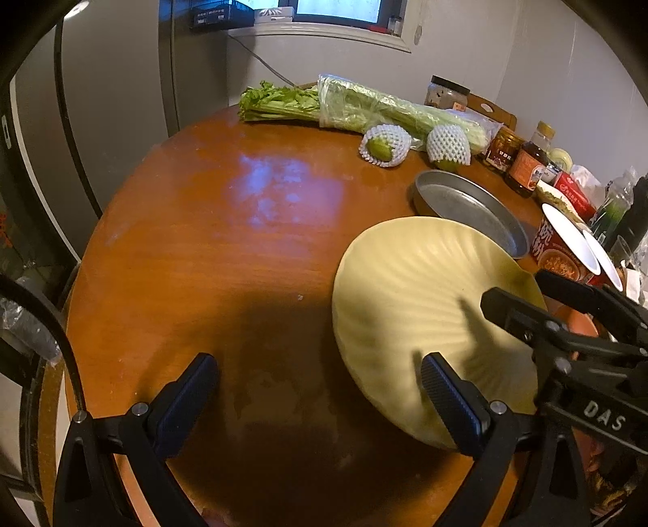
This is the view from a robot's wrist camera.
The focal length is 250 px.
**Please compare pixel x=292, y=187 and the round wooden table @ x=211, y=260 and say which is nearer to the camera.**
The round wooden table @ x=211, y=260

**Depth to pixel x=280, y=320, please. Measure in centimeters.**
13.6 cm

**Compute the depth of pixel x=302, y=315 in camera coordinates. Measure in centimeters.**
13.9 cm

